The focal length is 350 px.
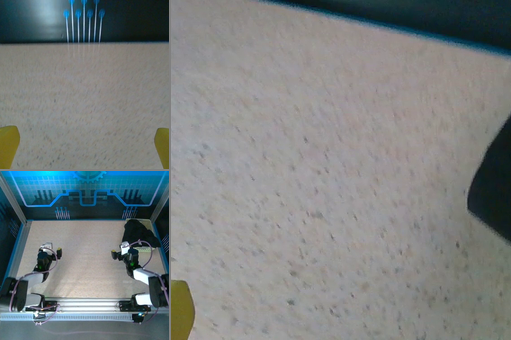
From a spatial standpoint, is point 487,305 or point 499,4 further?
point 499,4

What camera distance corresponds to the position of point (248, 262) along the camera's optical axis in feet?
0.71

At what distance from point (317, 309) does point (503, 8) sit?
0.39m

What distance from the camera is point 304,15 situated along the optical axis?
0.44 m

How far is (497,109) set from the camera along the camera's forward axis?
0.33 metres

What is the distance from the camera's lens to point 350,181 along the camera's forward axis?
0.863ft

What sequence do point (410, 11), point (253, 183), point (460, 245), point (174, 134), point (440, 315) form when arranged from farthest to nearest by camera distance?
point (410, 11), point (174, 134), point (253, 183), point (460, 245), point (440, 315)

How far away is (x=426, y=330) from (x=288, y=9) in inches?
15.89

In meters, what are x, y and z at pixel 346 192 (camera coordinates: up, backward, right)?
(-0.016, -0.257, 0.005)

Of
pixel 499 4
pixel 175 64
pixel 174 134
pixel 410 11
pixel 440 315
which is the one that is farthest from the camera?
pixel 410 11

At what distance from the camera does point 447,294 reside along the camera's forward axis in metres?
0.21

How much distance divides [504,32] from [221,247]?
0.40 meters

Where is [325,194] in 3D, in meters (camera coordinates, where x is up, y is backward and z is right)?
(-0.018, -0.254, -0.010)

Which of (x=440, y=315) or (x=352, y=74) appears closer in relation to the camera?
(x=440, y=315)

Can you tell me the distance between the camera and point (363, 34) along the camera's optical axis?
16.33 inches

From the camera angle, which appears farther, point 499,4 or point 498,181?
point 499,4

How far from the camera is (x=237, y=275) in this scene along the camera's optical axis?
0.21 meters

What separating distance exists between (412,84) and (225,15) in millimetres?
243

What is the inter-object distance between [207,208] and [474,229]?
0.18 m

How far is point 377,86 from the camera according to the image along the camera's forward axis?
347 mm

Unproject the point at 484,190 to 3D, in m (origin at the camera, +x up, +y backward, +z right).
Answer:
(-0.009, -0.151, 0.063)

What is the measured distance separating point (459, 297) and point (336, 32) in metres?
0.32

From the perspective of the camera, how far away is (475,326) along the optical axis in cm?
19.7
